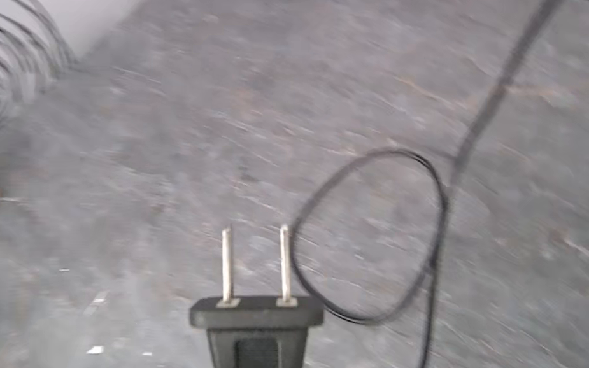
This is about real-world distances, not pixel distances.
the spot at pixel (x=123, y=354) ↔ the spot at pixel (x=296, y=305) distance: 34.8 cm
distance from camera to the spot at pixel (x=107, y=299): 40.6 cm
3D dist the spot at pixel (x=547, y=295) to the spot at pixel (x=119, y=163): 43.8 cm
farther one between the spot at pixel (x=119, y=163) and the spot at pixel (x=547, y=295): the spot at pixel (x=119, y=163)
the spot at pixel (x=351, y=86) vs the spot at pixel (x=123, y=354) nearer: the spot at pixel (x=123, y=354)
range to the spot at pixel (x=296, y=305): 9.1 cm
